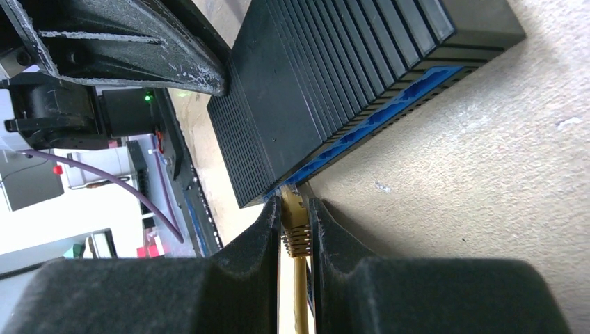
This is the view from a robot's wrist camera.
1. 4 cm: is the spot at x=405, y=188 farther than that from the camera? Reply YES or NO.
YES
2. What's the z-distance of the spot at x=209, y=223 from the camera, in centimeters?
33.3 cm
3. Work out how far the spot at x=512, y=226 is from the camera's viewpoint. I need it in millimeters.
79 mm
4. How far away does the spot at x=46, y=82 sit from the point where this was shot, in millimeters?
324 mm
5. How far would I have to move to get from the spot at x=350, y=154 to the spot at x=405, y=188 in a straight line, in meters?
0.029 m
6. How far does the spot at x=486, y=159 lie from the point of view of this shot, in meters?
0.081 m
